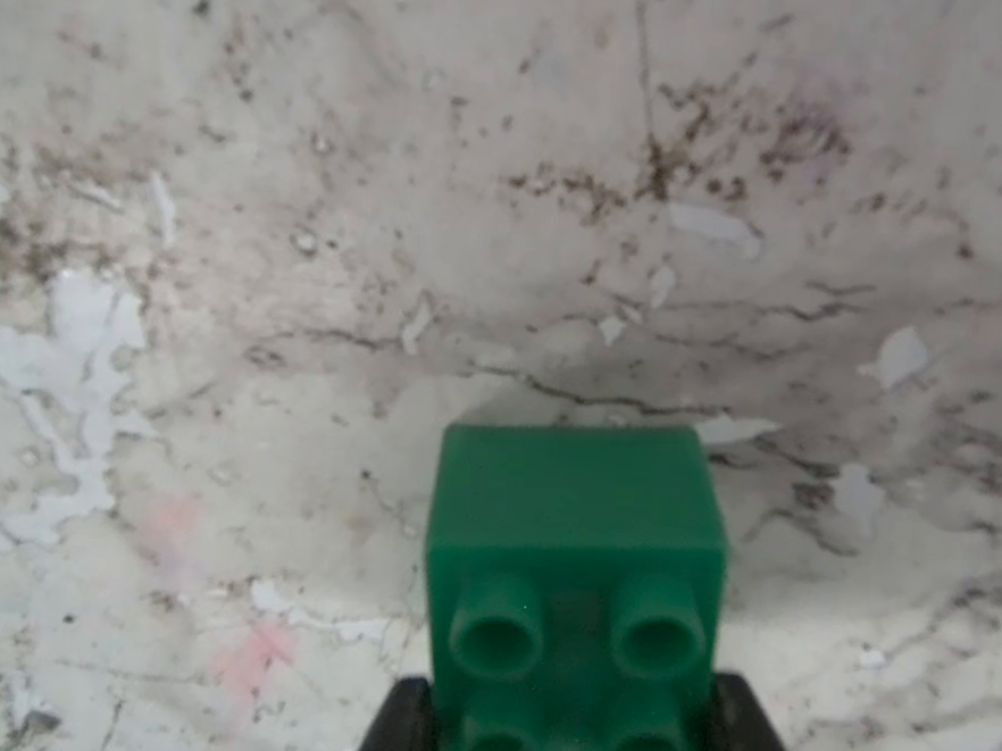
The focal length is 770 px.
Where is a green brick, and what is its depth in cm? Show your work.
Pixel: (577, 531)
Edges: (434, 687), (708, 690)
Size in pixels = √((708 - 434)² + (690 - 687)²) = 274 px
True size ≈ 3.0 cm
Distance from the camera = focal length × true size / size in pixels = 770 × 3.0 / 274 = 8.4 cm
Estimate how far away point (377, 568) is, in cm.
10.3
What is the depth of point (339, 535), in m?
0.100
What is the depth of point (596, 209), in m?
0.082
